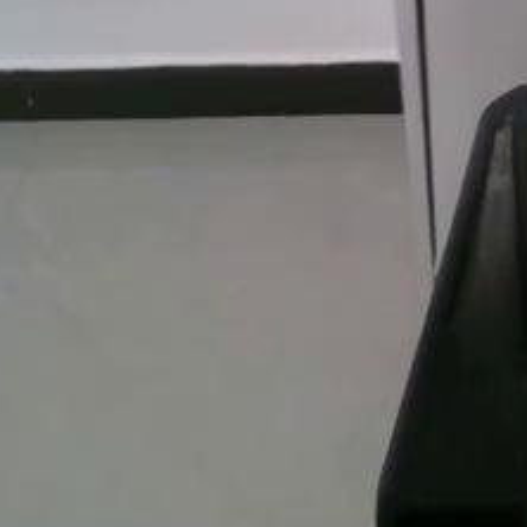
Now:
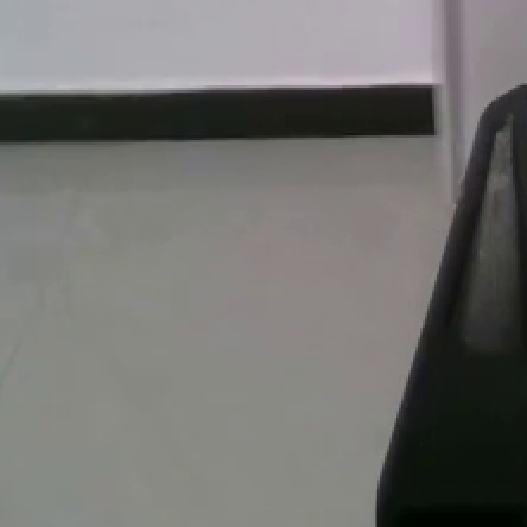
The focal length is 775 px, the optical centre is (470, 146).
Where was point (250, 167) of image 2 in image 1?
[206, 149]
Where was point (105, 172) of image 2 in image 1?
[49, 154]
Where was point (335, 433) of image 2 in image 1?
[295, 450]
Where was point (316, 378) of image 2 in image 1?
[275, 389]
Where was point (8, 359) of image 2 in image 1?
out of view
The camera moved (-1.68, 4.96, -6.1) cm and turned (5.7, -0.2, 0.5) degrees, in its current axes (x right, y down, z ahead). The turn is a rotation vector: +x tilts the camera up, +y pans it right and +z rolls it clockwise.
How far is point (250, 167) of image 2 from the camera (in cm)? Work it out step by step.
In image 1: (206, 149)
Lens distortion: small
Corrected for the turn = (206, 149) rotated by (-5.7, 0.2, -0.5) degrees = (208, 229)
Shift in y = 229 − 167 = 62 px
Pixels from centre = 229 − 146 = 83 px
Depth = (focal length × move down − pixels from centre × move ahead) ÷ shift = (775 × 4.96 − 83 × (-6.1)) ÷ 62 = (3844 − (-506.3)) ÷ 62 = 4350.3 ÷ 62 = 70.2 cm
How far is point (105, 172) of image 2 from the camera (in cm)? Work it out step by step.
In image 1: (49, 154)
Lens distortion: small
Corrected for the turn = (49, 154) rotated by (-5.7, 0.2, -0.5) degrees = (50, 235)
Shift in y = 235 − 172 = 63 px
Pixels from centre = 235 − 146 = 89 px
Depth = (focal length × move down − pixels from centre × move ahead) ÷ shift = (775 × 4.96 − 89 × (-6.1)) ÷ 63 = (3844 − (-542.9)) ÷ 63 = 4386.9 ÷ 63 = 69.6 cm
